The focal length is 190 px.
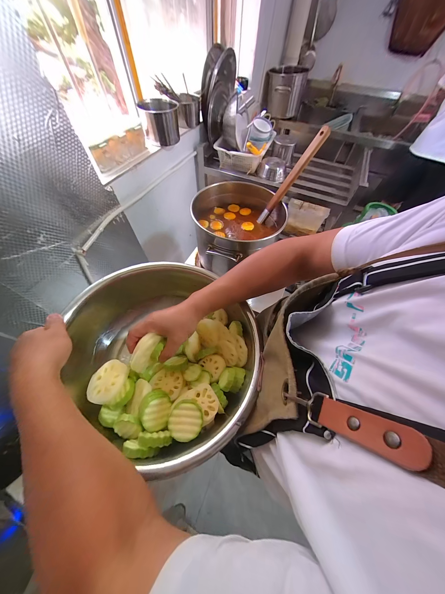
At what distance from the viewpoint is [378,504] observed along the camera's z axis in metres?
0.102

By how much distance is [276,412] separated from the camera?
0.748 feet

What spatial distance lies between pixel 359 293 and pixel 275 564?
8.46 inches

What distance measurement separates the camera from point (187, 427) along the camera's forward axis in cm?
29.7

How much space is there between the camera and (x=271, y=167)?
1.083 m

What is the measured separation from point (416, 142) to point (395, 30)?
61.8cm

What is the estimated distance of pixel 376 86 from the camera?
61.08 inches

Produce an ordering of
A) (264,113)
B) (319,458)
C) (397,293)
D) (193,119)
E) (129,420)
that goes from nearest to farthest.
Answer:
(319,458) < (397,293) < (129,420) < (193,119) < (264,113)

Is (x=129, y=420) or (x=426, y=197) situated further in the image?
(x=426, y=197)

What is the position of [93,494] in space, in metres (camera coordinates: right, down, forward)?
(-0.117, 0.178, 0.172)

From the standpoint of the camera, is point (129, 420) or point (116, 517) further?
point (129, 420)

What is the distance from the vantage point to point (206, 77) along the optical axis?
983mm

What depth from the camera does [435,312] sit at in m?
0.140

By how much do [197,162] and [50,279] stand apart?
1011 mm

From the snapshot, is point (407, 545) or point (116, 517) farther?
point (116, 517)

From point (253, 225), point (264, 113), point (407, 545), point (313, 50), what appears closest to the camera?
point (407, 545)

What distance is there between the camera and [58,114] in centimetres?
52.3

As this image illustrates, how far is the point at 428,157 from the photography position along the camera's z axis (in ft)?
4.016

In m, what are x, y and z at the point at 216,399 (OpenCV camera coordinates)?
(-0.010, 0.178, 0.331)

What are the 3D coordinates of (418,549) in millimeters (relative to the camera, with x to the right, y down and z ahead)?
(86, 110, 83)

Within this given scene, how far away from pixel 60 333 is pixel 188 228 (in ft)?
4.345

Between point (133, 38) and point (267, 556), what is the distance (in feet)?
7.510

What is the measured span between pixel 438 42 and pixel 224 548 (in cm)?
262.8
